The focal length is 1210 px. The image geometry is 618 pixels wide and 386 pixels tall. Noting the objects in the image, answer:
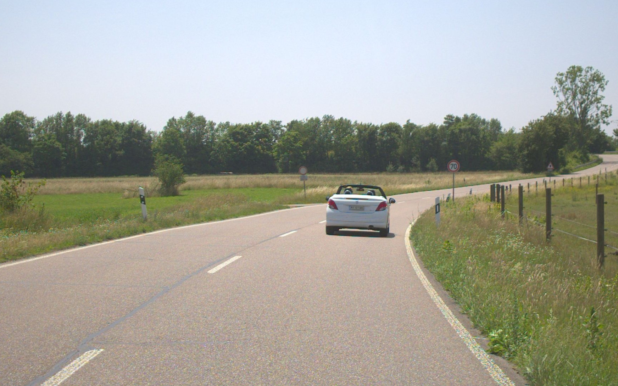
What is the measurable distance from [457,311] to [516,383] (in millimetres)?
4751

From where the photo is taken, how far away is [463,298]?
14974 mm

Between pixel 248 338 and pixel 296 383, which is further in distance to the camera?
pixel 248 338

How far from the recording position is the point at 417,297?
15.2m

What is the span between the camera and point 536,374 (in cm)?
894

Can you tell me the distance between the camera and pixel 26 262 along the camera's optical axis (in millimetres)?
19632

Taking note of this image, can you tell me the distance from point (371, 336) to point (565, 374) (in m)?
3.28

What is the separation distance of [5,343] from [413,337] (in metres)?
3.70

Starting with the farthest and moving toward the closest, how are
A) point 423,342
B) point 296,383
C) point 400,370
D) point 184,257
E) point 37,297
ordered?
point 184,257
point 37,297
point 423,342
point 400,370
point 296,383

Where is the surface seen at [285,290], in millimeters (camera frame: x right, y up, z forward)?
(-300, -1263, 15912)

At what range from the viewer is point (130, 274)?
706 inches

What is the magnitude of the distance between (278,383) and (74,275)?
912 cm

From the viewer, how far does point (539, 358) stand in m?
9.40

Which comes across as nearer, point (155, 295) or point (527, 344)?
point (527, 344)

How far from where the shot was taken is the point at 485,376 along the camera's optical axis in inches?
366

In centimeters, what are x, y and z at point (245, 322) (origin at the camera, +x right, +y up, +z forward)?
(-65, -131, 1241)

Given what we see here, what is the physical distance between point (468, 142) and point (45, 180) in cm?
2511

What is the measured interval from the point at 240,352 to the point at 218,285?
20.1ft

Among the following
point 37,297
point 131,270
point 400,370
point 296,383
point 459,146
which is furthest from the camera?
point 459,146

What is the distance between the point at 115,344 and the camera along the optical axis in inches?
429

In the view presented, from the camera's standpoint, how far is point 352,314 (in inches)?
523

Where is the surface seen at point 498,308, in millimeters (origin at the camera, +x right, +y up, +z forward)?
(1891, -1142, 12142)

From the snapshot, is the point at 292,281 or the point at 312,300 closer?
the point at 312,300
